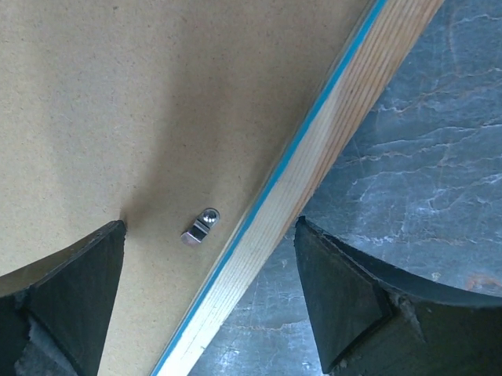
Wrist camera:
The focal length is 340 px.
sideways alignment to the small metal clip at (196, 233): 0.6 cm left
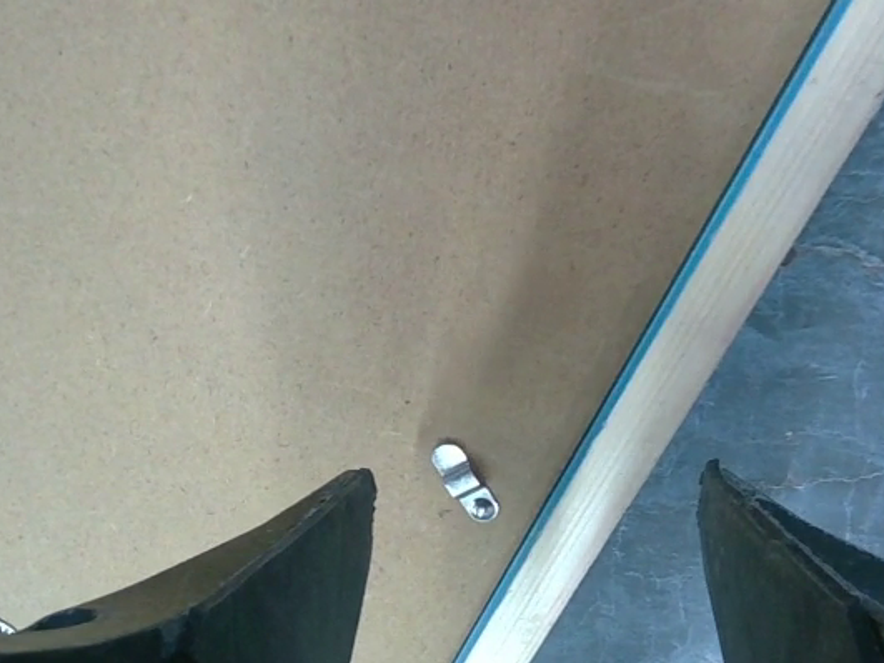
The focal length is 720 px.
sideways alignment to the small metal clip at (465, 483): 1.7 cm left
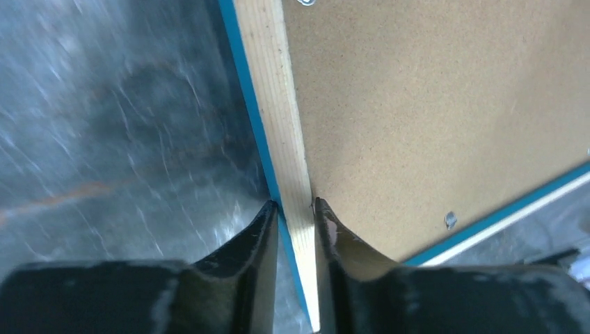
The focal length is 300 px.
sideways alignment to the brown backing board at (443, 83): 7.8 cm right
